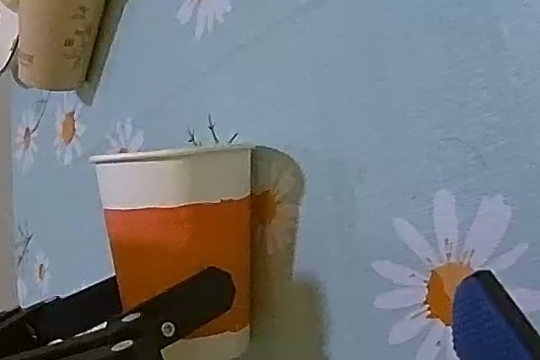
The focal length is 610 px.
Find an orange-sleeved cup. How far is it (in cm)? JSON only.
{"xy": [174, 210], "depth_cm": 23.8}
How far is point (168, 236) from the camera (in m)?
0.24
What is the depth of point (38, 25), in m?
0.40
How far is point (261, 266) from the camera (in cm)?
26.5
